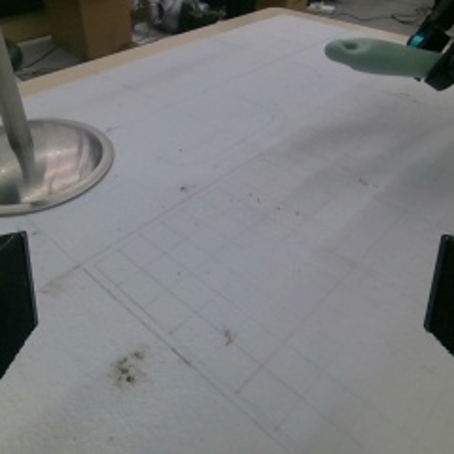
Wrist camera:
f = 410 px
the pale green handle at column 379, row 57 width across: 2.2 cm
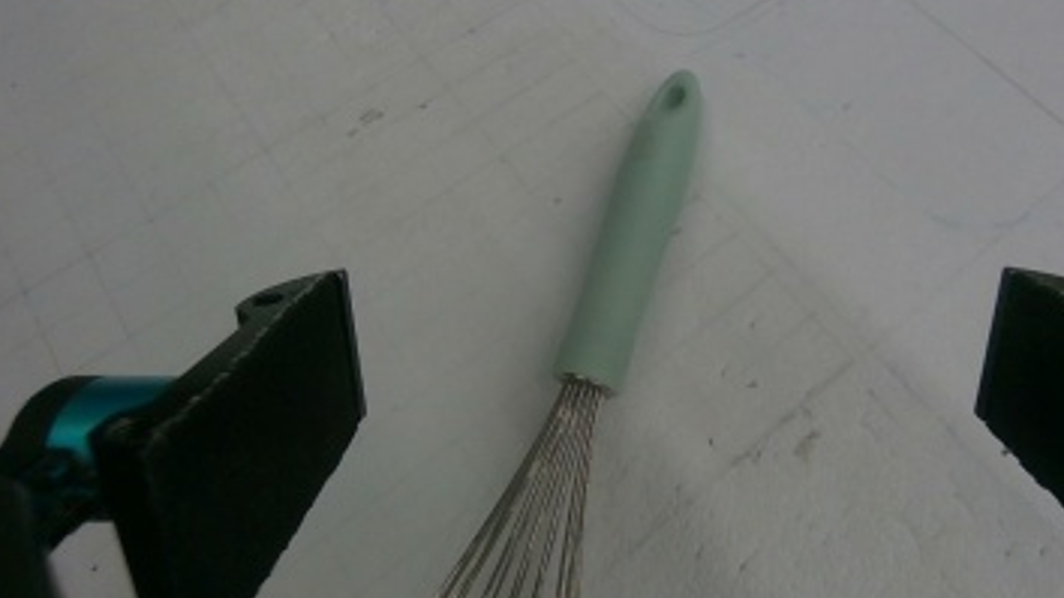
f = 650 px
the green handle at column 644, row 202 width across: 2.2 cm
